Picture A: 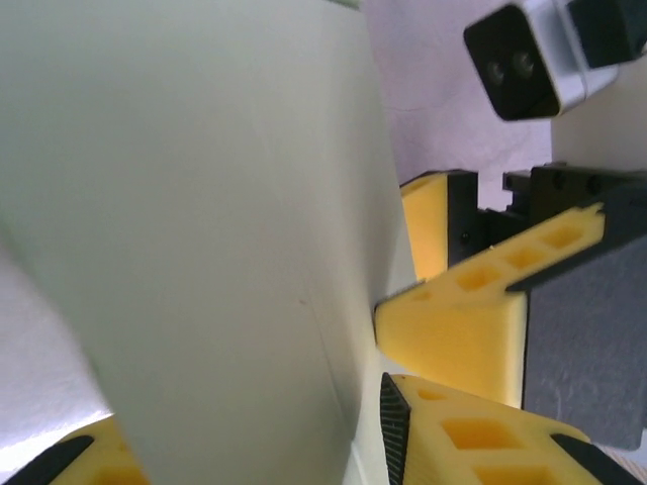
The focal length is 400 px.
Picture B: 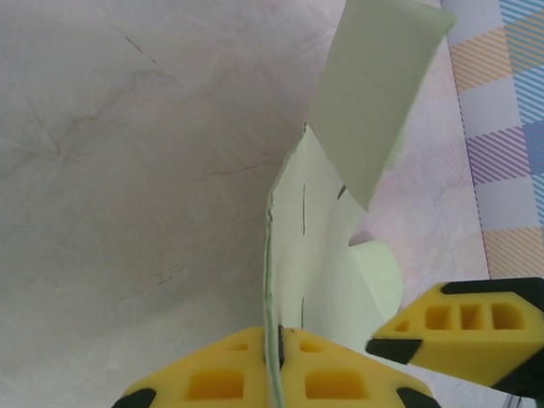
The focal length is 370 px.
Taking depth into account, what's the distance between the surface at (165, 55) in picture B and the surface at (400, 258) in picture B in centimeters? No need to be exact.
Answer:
Approximately 28 cm
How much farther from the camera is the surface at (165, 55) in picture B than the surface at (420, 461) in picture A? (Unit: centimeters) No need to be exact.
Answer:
13 cm
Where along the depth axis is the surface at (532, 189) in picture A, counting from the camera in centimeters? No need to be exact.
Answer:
Approximately 16 cm
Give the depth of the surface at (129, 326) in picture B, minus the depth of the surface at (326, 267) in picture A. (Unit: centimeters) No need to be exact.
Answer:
5 cm
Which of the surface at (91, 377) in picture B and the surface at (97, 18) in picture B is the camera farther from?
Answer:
The surface at (97, 18) in picture B
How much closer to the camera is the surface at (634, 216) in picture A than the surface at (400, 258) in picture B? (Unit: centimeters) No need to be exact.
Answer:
27 cm
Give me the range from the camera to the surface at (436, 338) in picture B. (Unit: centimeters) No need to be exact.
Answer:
Approximately 14 cm
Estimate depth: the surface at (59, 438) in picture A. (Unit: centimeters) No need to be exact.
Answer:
Approximately 13 cm
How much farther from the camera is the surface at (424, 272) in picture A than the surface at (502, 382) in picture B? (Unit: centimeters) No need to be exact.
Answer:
4 cm
